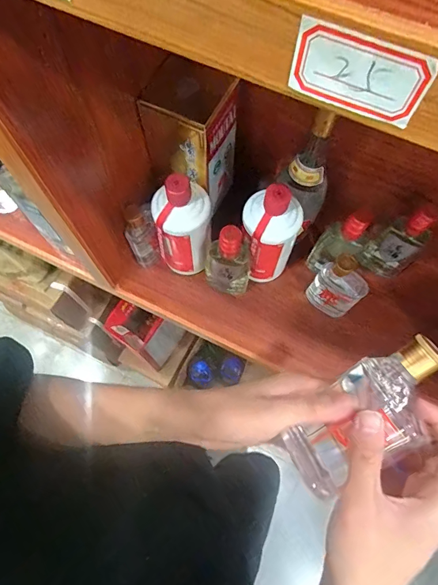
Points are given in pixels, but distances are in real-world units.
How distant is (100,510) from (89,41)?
43.6cm

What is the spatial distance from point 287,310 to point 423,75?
1.587 ft

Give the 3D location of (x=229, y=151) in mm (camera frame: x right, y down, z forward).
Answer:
(14, -191, 514)

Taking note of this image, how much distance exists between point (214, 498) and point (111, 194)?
0.404m

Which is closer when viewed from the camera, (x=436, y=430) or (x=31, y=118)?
(x=436, y=430)

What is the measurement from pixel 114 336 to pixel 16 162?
0.731m

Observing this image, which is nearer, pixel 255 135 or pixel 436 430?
pixel 436 430

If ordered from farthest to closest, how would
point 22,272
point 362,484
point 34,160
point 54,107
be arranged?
point 22,272
point 34,160
point 54,107
point 362,484

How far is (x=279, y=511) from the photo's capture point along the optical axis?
97.3 cm

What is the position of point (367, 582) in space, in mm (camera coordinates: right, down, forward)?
(92, 178, 233)

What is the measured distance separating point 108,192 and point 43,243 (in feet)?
0.743

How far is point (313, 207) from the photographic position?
21.90 inches

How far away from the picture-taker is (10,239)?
619 mm

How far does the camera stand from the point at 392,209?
55.1 centimetres

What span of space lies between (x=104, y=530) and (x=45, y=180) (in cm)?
37.5

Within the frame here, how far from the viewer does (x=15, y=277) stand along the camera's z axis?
92.3cm

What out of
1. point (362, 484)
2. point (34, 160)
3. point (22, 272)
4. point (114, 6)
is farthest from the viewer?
point (22, 272)

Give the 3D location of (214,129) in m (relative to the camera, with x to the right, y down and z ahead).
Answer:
(-0.006, -0.188, 0.436)

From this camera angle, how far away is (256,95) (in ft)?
1.643

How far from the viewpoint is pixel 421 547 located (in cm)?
23.3

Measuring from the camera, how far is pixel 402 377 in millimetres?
260

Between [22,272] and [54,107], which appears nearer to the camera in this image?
[54,107]

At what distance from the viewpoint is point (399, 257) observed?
54.0 centimetres
